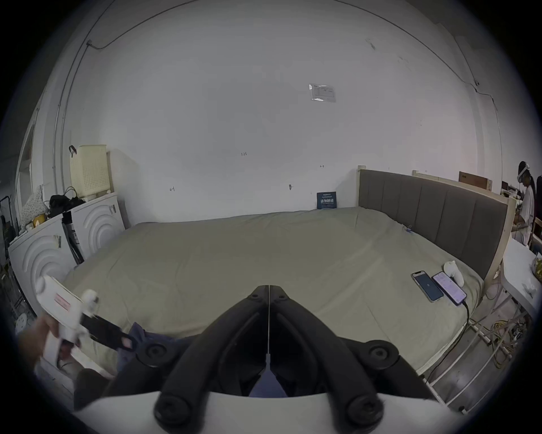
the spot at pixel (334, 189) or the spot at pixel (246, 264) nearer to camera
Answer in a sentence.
Weighing the spot at pixel (334, 189) against the spot at pixel (246, 264) for camera distance, the nearer is the spot at pixel (246, 264).
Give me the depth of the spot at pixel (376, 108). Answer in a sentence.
The camera is separated from the spot at pixel (376, 108) by 1051 mm.
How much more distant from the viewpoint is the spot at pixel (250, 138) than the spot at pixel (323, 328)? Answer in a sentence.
Subtracting the depth of the spot at pixel (323, 328) from that of the spot at pixel (250, 138) gives 1045 mm.
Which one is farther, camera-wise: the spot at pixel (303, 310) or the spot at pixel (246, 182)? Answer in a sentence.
Of the spot at pixel (303, 310) and the spot at pixel (246, 182), the one sitting further away is the spot at pixel (246, 182).
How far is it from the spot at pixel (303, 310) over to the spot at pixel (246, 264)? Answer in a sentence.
The vector from the spot at pixel (303, 310) to the spot at pixel (246, 264) has a length of 538 mm.
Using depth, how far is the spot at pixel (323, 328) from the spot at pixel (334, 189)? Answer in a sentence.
The segment joining the spot at pixel (323, 328) and the spot at pixel (334, 189) has a length of 1339 mm.
